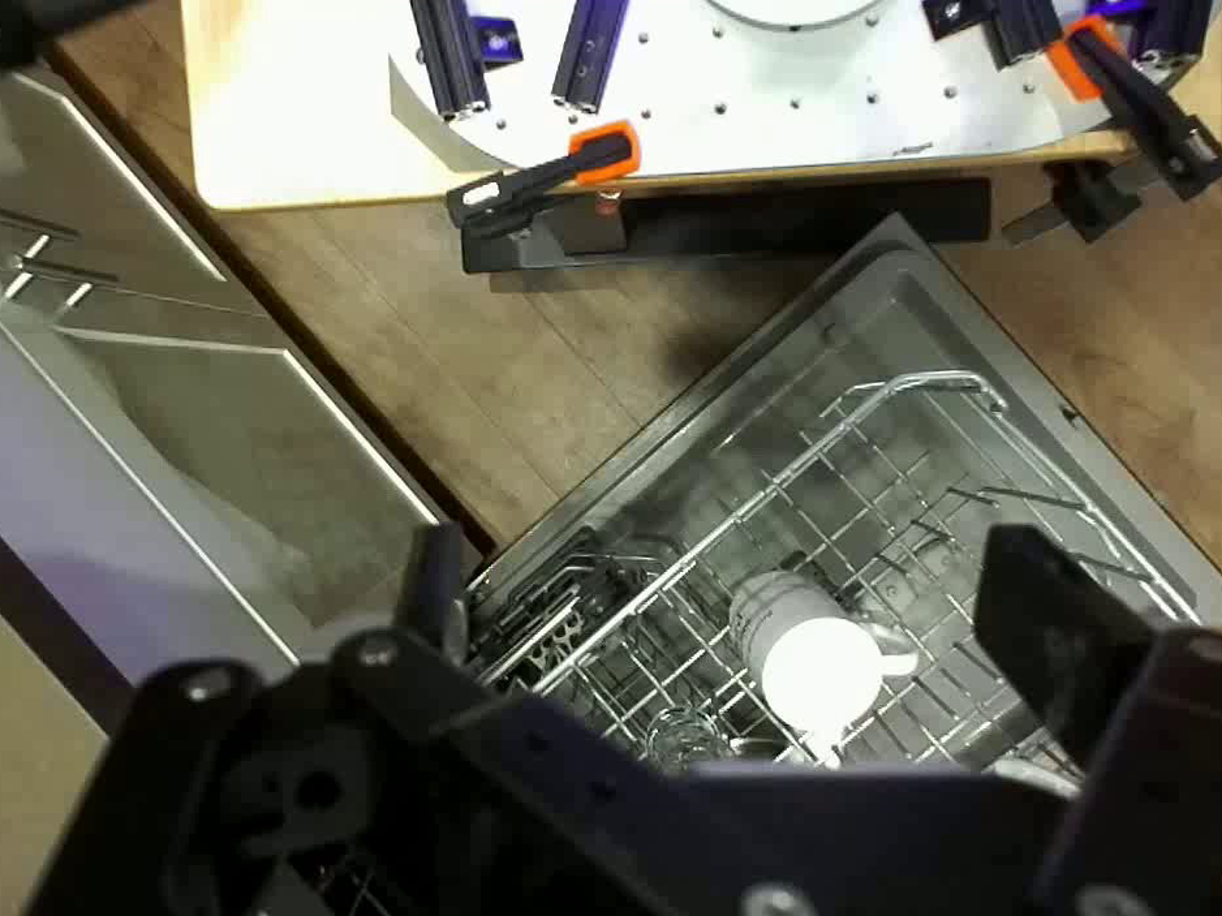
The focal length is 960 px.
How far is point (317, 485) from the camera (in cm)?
99.8
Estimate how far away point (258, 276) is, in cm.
147.5
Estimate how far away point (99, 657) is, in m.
0.469
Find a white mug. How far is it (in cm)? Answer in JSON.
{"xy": [821, 671], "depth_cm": 64.6}
